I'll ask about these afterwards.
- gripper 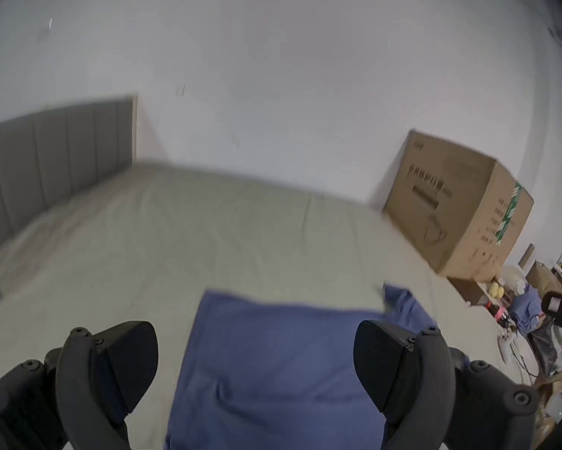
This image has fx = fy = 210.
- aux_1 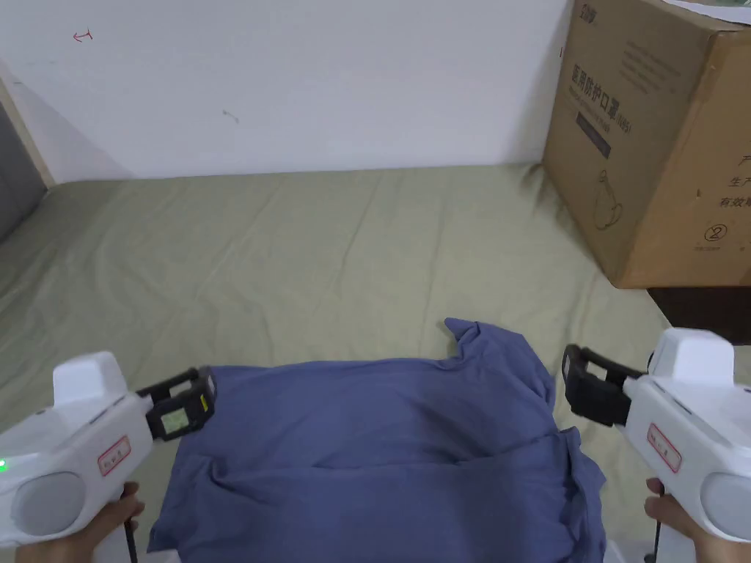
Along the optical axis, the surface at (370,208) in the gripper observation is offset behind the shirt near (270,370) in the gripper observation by 85.9 cm.
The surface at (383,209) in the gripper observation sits 122.3 cm from the camera.
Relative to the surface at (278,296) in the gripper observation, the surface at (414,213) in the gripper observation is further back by 48.3 cm.
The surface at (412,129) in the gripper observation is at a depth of 99.6 cm.
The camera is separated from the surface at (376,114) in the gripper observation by 96.5 cm.
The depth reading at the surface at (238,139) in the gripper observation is 101.8 cm.
